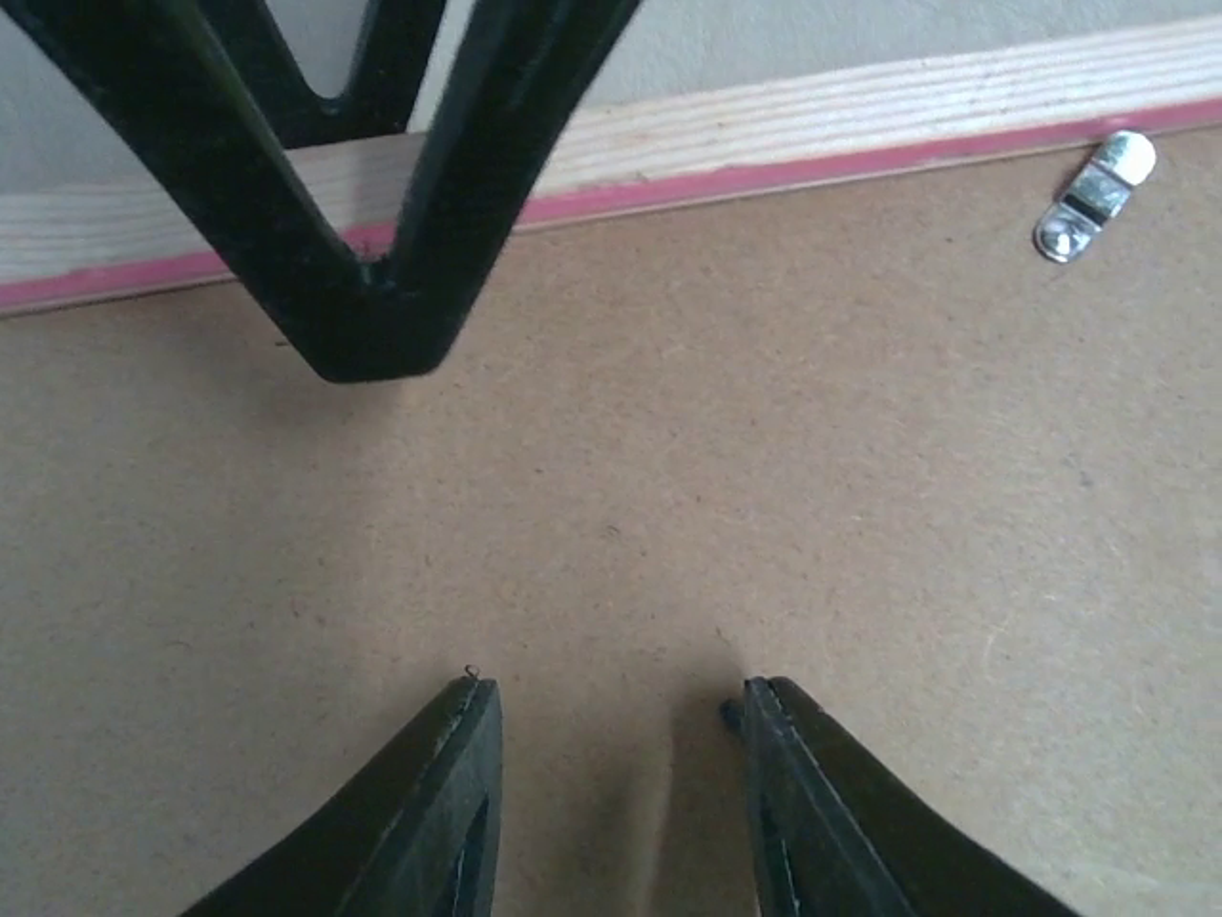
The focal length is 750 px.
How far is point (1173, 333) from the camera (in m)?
0.12
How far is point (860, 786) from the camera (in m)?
0.06
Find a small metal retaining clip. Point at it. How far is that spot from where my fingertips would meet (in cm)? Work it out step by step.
Where the fingertips would meet: pixel (623, 725), depth ≈ 9.5 cm
Small metal retaining clip: pixel (1121, 163), depth ≈ 12.3 cm
Ahead = object depth - fingertip depth = 12.3 - 9.5 = 2.8 cm
Right of the fingertips ≈ 8.3 cm
Down from the fingertips ≈ -8.3 cm
Straight-line distance = √(ahead² + right² + down²) = √(2.8² + 8.3² + (-8.3)²) = 12.1 cm
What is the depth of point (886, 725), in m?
0.11
